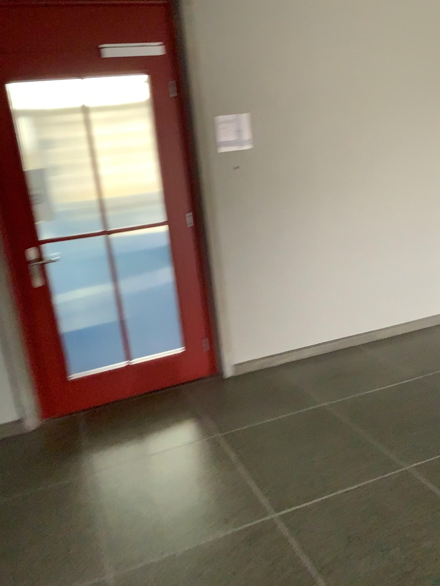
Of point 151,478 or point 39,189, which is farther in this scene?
point 39,189

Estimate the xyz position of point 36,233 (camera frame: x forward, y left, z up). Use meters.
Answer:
(2.82, 1.05, 0.31)

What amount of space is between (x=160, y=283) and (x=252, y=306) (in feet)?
2.16

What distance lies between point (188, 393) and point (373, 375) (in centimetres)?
121

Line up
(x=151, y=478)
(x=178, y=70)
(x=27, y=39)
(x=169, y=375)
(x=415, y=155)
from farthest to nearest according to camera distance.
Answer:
(x=415, y=155) → (x=169, y=375) → (x=178, y=70) → (x=27, y=39) → (x=151, y=478)

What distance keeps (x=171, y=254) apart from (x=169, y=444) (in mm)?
1180

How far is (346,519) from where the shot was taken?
1.96 m

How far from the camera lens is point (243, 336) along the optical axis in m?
3.38

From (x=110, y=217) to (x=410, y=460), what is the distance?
6.89 ft

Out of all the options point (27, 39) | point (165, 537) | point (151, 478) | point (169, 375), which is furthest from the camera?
point (169, 375)

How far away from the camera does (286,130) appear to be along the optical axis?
3.19 m

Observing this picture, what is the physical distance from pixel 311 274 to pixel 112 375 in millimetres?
1537

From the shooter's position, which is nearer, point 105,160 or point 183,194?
point 105,160

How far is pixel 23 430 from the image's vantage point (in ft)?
9.66

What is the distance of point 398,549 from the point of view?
70.4 inches

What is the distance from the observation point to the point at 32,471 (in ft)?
8.22

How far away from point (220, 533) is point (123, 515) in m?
0.45

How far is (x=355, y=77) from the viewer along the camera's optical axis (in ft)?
10.8

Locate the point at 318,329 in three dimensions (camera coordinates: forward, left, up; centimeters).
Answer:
(359, -73, -32)

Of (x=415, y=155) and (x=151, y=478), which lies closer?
(x=151, y=478)

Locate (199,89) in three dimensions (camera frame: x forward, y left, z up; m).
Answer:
(2.95, 0.12, 1.20)

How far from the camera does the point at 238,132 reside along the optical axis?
10.0 ft

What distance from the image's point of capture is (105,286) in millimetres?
3029
